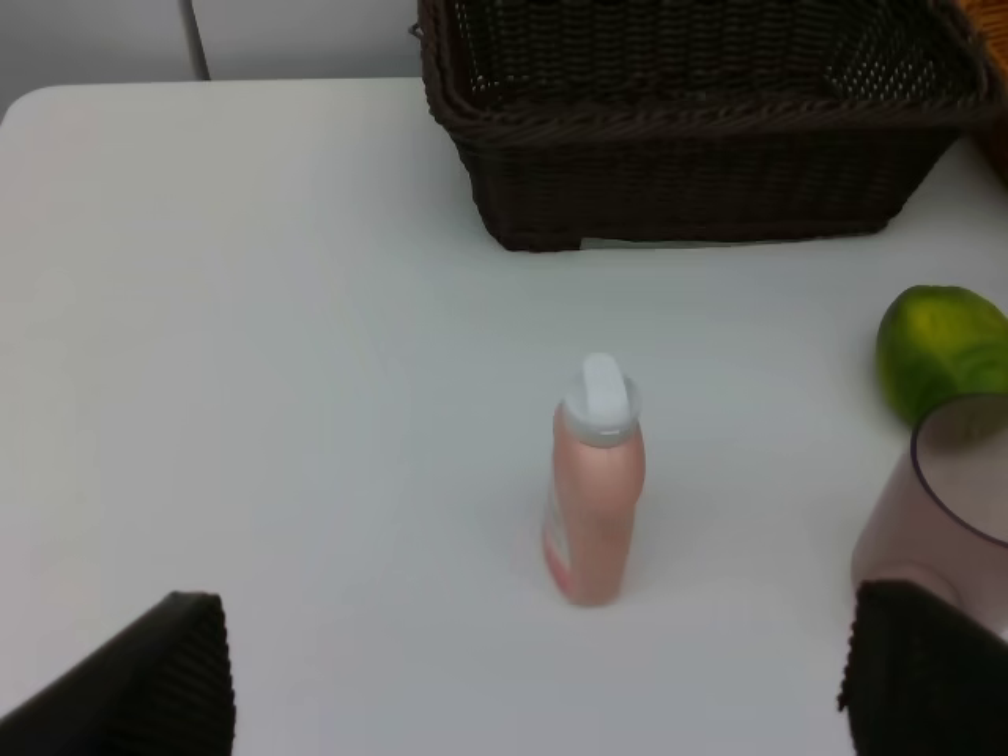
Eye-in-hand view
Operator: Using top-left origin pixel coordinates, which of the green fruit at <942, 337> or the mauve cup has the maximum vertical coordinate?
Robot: the mauve cup
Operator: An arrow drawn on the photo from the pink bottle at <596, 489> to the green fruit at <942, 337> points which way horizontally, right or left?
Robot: right
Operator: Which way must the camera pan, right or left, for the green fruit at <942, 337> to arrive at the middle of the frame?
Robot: right
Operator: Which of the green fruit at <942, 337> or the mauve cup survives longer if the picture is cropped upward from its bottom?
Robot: the green fruit
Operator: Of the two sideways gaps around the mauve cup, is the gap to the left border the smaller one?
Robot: no
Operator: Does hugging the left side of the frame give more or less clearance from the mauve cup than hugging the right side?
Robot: more
